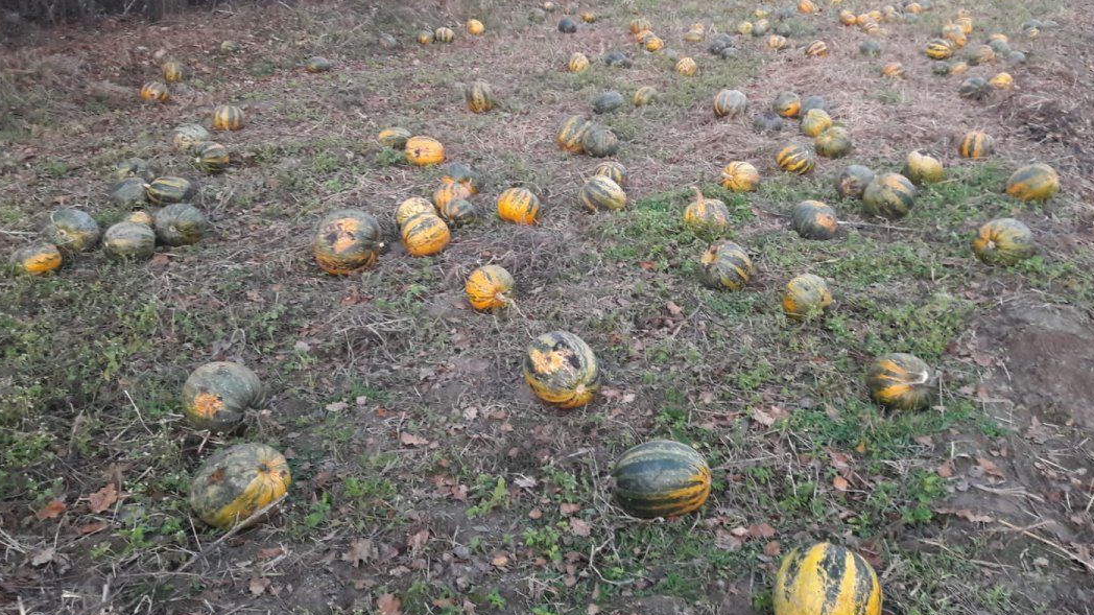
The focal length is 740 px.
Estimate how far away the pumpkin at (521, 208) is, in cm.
582.8
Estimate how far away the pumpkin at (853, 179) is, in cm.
622.7
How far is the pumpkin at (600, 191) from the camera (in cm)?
608.2
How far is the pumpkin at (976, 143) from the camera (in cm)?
705.5
